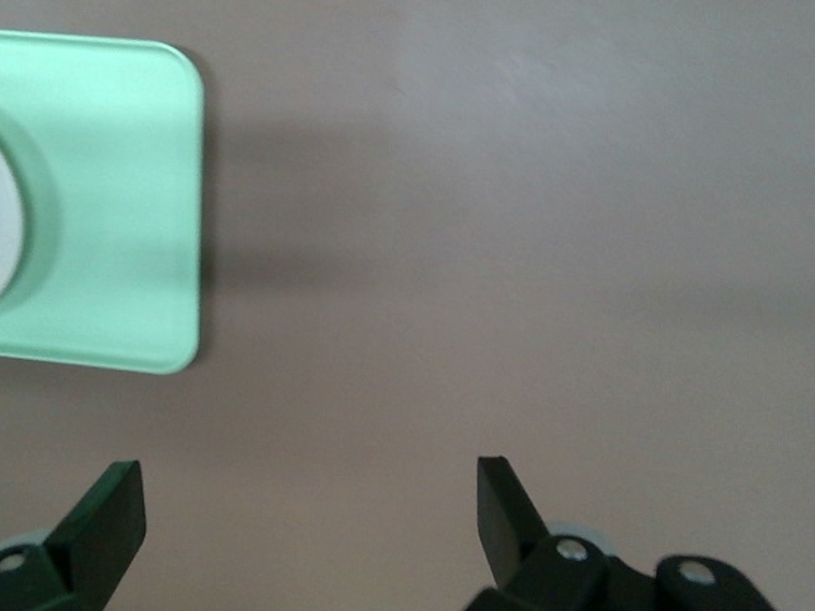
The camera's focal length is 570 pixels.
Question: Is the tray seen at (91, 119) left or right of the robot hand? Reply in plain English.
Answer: From the hand's current position, the tray seen at (91, 119) is to the left.

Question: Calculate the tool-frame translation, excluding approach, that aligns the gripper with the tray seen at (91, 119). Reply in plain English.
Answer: To center the tray seen at (91, 119) on the tool axis, the gripper moves 18.6 cm to the left and 13.6 cm up.

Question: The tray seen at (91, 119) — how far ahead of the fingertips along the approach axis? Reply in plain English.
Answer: The fingertips would come level with the tray seen at (91, 119) after a forward move of 29.4 cm.

